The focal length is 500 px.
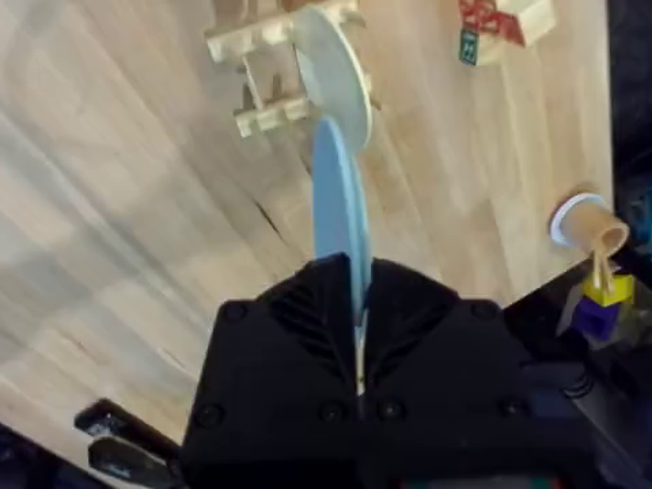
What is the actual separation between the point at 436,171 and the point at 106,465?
0.473 m

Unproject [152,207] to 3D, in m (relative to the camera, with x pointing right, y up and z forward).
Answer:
(-0.157, 0.034, 0.462)

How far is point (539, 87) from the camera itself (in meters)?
0.528

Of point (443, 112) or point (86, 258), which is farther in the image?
point (443, 112)

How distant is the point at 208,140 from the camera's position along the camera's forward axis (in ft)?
1.458

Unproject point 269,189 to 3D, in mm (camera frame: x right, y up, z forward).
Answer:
(-54, 54, 489)

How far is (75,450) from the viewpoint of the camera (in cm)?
59.4

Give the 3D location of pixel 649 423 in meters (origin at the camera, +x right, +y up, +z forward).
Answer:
(1.241, -0.686, 1.842)

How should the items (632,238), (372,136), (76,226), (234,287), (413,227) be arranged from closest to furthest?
(76,226), (372,136), (234,287), (413,227), (632,238)

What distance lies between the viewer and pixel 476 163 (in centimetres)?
55.5

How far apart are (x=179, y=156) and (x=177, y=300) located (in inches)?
6.29

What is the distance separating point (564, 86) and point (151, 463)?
2.093ft

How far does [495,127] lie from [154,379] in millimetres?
474

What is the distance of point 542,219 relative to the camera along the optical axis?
0.641 metres

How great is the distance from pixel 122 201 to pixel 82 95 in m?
0.096

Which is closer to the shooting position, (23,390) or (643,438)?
(23,390)

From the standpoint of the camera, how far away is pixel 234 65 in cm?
41.8

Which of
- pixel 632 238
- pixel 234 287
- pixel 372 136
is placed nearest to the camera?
pixel 372 136

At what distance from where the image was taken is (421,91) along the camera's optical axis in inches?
19.10

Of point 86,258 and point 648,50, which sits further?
point 648,50

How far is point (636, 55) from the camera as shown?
1.711m

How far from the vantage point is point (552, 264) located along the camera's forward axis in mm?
699

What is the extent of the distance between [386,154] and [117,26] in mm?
264
